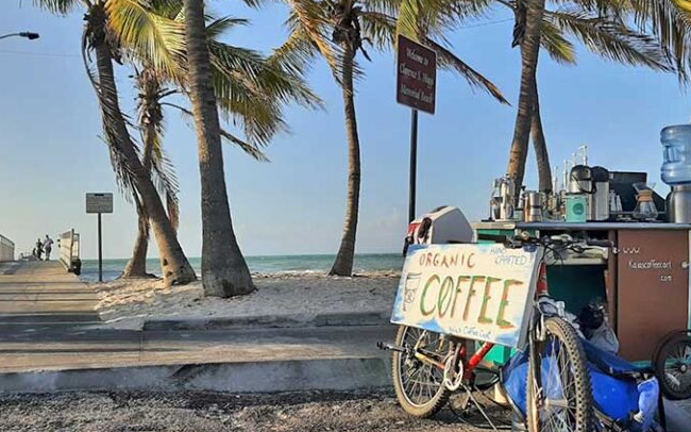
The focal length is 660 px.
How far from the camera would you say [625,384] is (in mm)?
3873

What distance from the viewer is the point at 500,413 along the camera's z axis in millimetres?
5092

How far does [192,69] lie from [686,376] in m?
8.30

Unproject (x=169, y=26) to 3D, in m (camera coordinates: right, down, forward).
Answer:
(-2.99, -3.23, 11.38)

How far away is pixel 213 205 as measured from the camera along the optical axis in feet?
34.1

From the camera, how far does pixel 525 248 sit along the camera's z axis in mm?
4178

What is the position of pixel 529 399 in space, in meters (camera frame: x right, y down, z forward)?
(1.09, 1.09, 3.89)

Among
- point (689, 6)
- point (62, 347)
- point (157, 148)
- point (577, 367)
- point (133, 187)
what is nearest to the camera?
point (577, 367)

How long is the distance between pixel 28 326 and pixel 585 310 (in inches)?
292

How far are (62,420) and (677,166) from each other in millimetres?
5660

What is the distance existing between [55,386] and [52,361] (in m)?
0.72

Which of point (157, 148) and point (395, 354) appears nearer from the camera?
point (395, 354)

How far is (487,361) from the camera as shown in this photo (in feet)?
16.9

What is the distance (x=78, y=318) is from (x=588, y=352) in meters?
8.02

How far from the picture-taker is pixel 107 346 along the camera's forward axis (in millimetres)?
7255

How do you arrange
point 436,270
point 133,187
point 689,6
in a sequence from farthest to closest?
point 133,187, point 689,6, point 436,270

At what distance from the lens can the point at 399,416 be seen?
500 centimetres

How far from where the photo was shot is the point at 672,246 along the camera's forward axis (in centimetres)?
552

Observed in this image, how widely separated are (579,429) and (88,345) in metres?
5.62

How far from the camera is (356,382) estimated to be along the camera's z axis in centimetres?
606

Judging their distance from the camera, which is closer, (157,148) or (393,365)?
(393,365)

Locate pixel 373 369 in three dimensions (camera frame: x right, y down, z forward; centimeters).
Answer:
(27, 145, 623)
